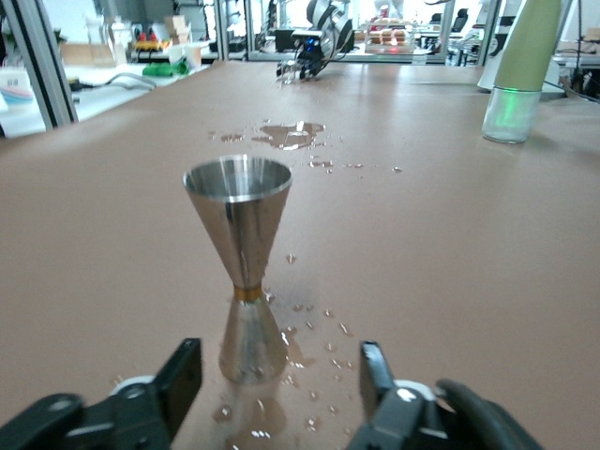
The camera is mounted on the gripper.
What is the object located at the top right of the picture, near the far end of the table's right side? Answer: A pale green device with a glowing, translucent base
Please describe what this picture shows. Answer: A metal double-cone jigger stands between two black gripper fingers on a brown tabletop with spilled liquid, with robotic equipment and a workspace in the background.
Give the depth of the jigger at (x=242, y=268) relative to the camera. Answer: Close to 173 millimeters.
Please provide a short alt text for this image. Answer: A robot gripper is positioned around a metal jigger on a wet brown table.
